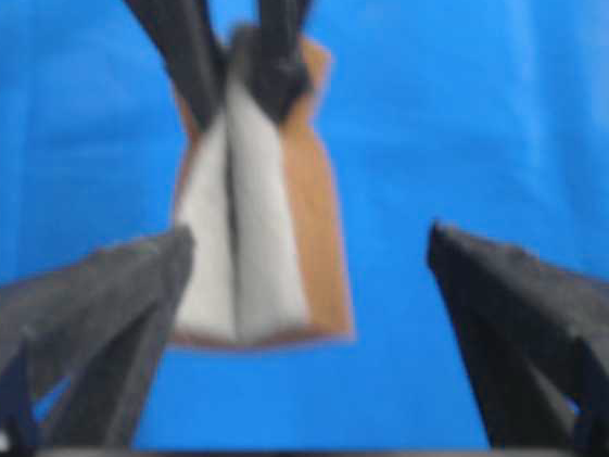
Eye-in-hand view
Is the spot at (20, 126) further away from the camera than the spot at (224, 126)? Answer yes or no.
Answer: Yes
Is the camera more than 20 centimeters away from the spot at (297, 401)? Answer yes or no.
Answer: Yes
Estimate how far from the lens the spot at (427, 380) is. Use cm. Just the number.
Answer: 31.2
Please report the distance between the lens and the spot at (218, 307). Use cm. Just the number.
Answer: 16.8
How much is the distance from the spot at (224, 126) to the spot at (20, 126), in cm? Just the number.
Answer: 24.4
